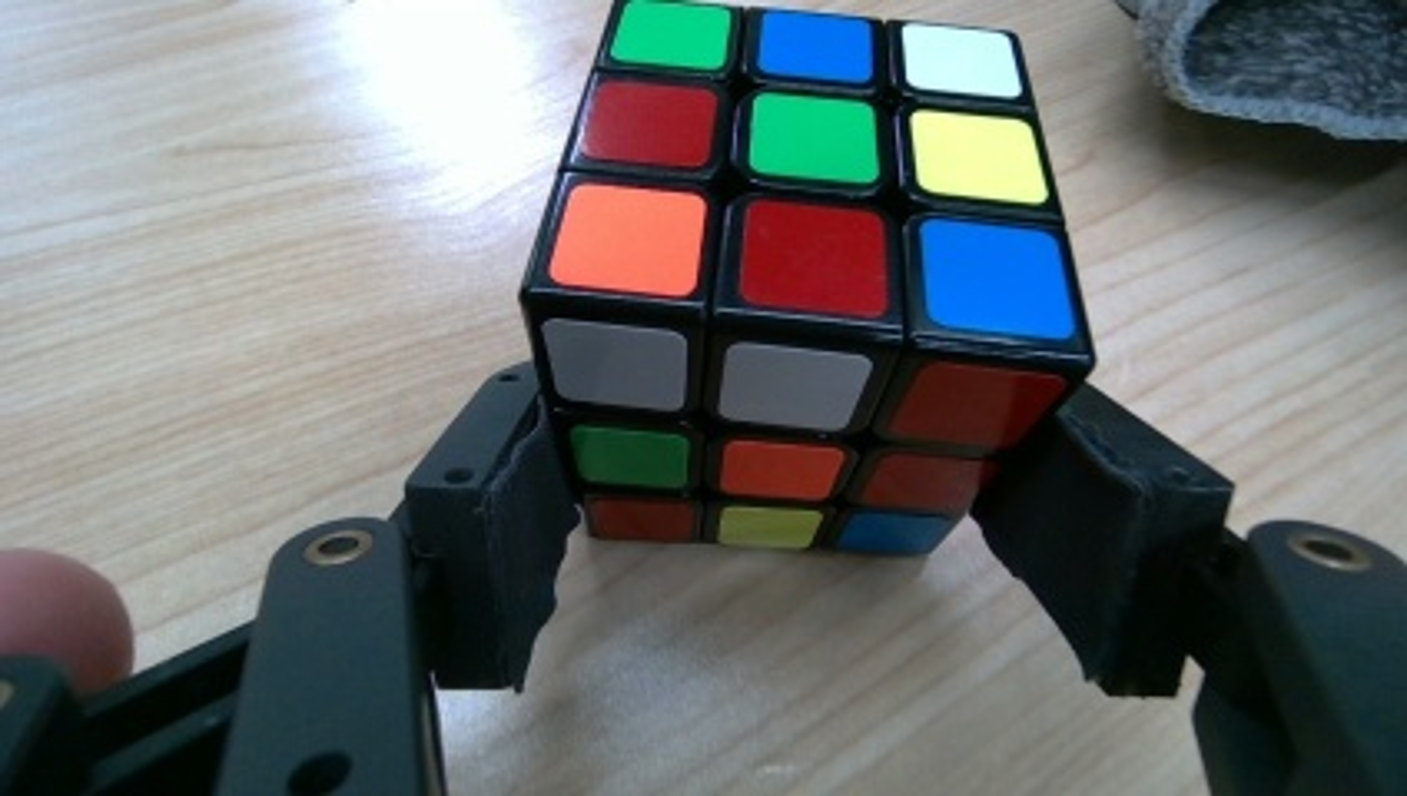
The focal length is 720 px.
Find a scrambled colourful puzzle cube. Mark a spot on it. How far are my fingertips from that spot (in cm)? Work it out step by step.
Where the fingertips would meet: at (763, 445), depth ~ 11.4 cm
Scrambled colourful puzzle cube: at (798, 283), depth ~ 6.3 cm
Forward = object depth - fingertip depth = 6.3 - 11.4 = -5.1 cm
Right of the fingertips ~ -0.1 cm
Down from the fingertips ~ -1.7 cm
Total distance = sqrt(forward**2 + right**2 + down**2) = sqrt((-5.1)**2 + (-0.1)**2 + (-1.7)**2) = 5.4 cm
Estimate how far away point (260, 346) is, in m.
0.13
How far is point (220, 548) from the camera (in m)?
0.11
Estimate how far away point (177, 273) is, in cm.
13.9
